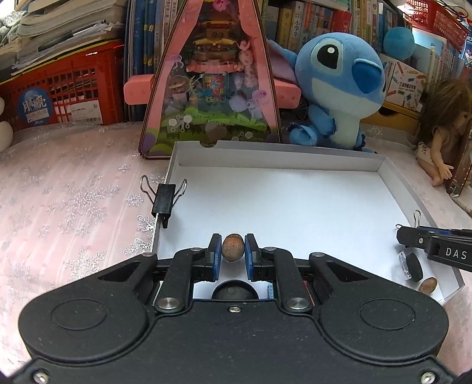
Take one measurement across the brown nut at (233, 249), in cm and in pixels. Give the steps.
Actual span ≈ 2.1 cm
Opposite edges: (233, 233), (233, 262)
Apparent span = 262 − 233 = 29 px
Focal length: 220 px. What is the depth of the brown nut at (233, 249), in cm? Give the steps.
Depth = focal length × actual span / apparent span = 220 × 2.1 / 29 = 15.9 cm
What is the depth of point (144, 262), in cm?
8.7
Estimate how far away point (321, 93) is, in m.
0.24
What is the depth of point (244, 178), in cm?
24.8
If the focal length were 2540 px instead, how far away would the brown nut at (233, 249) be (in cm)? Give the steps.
Depth = focal length × actual span / apparent span = 2540 × 2.1 / 29 = 183.9 cm
